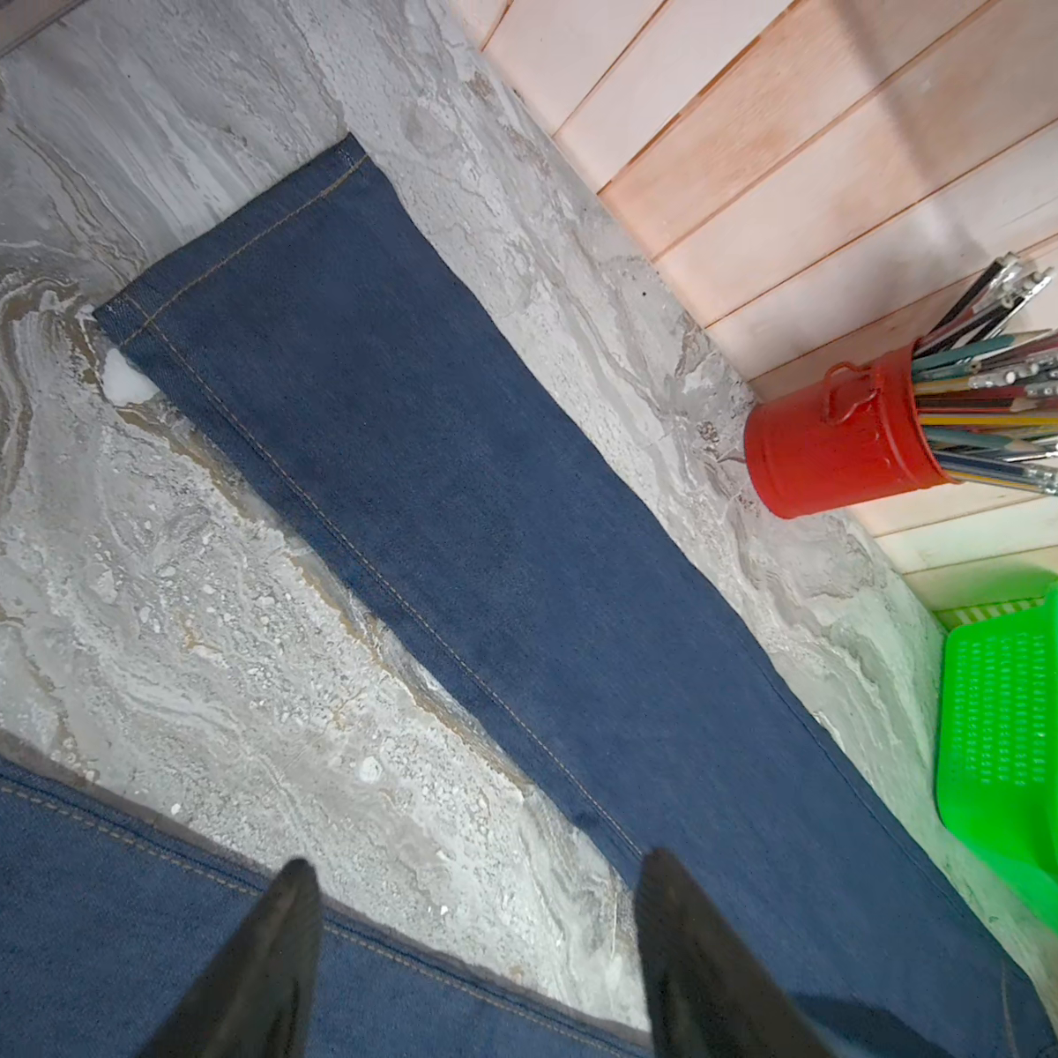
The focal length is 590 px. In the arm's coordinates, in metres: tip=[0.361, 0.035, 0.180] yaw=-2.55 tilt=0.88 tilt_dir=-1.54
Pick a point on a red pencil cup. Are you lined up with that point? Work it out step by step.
Red pencil cup: at (838, 446)
Going straight down, the gripper lands at: (236, 781)
Gap right in the image ≈ 0.360 m
Gap up in the image ≈ 0.187 m
Image right, in the arm's axes = (cos(yaw), sin(yaw)) = (cos(-2.55), sin(-2.55)) = (-0.830, -0.558)
Image up, in the arm's axes = (-sin(yaw), cos(yaw)) = (0.558, -0.830)
Move = gap right · image right + gap up · image up = 0.360 · (-0.830, -0.558) + 0.187 · (0.558, -0.830) = (-0.194, -0.356) m
New position = tip + move = (0.361, 0.035) + (-0.194, -0.356) = (0.167, -0.321) m
Length of the move = √((-0.194)² + (-0.356)²) = 0.405 m
Lined up (within 0.02 m)? 0.405 ≥ 0.02, so no
